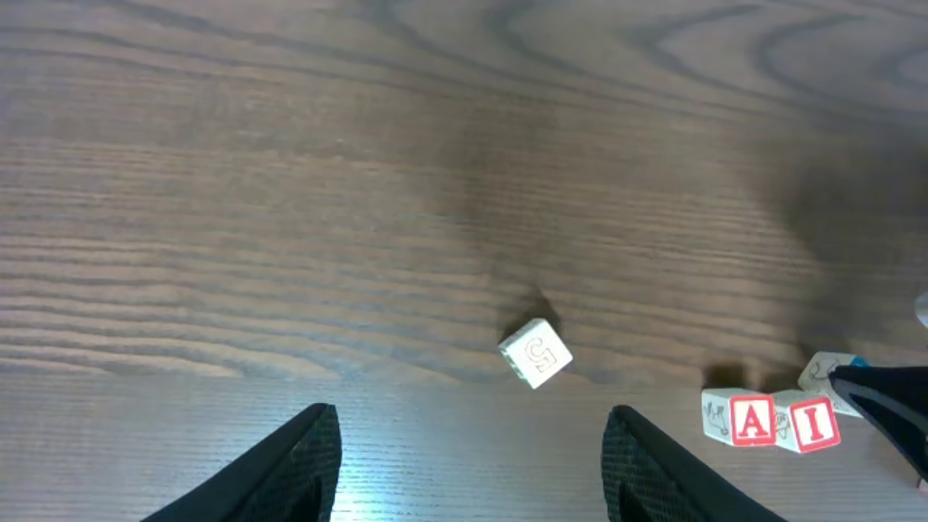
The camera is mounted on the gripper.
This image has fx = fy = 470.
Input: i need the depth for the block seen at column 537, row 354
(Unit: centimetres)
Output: It's roughly 27.9 centimetres from the lens.
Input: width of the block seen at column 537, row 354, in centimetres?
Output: I'd estimate 3.2 centimetres.
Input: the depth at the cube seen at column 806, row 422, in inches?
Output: Looks like 11.5 inches.
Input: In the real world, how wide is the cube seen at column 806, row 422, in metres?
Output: The cube seen at column 806, row 422: about 0.038 metres.
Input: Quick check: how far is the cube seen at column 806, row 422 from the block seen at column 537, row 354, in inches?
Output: It's about 7.0 inches.
